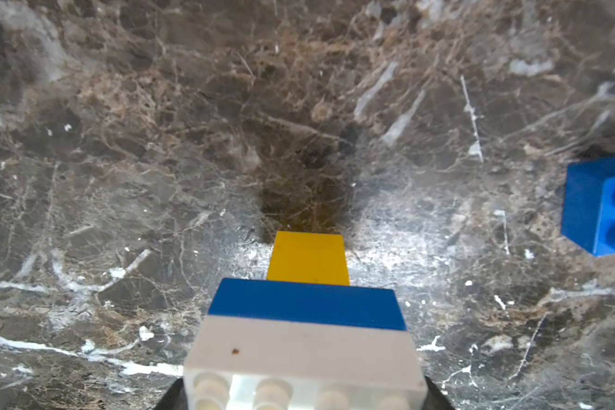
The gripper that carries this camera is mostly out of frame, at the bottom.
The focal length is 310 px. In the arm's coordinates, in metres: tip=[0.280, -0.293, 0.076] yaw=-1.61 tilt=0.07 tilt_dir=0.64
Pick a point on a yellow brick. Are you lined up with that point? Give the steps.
Yellow brick: pixel (307, 259)
Going straight down, the gripper lands at: (300, 396)
Gap right in the picture: about 0.000 m
Gap up in the picture: about 0.018 m
Picture right, in the arm's axes = (cos(yaw), sin(yaw)) = (cos(-1.61), sin(-1.61)) = (-0.039, -0.999)
Picture up, in the arm's axes = (-sin(yaw), cos(yaw)) = (0.999, -0.039)
Move = gap right * picture right + gap up * picture up = 0.000 * (-0.039, -0.999) + 0.018 * (0.999, -0.039) = (0.018, -0.001) m
Goal = tip + move = (0.280, -0.293) + (0.018, -0.001) = (0.298, -0.294) m
Distance to move = sqrt(0.018^2 + (-0.001)^2) = 0.018 m
Lined up (within 0.02 m)? 0.018 < 0.02, so yes
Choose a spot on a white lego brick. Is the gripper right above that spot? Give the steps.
White lego brick: pixel (301, 371)
Going straight down, the gripper lands at: (300, 396)
Gap right in the picture: about 0.000 m
Gap up in the picture: about 0.018 m
Picture right, in the arm's axes = (cos(yaw), sin(yaw)) = (cos(-1.61), sin(-1.61)) = (-0.039, -0.999)
Picture up, in the arm's axes = (-sin(yaw), cos(yaw)) = (0.999, -0.039)
Move = gap right * picture right + gap up * picture up = 0.000 * (-0.039, -0.999) + 0.018 * (0.999, -0.039) = (0.018, -0.001) m
Goal = tip + move = (0.280, -0.293) + (0.018, -0.001) = (0.298, -0.294) m
Distance to move = sqrt(0.018^2 + (-0.001)^2) = 0.018 m
Lined up (within 0.02 m)? 0.018 < 0.02, so yes
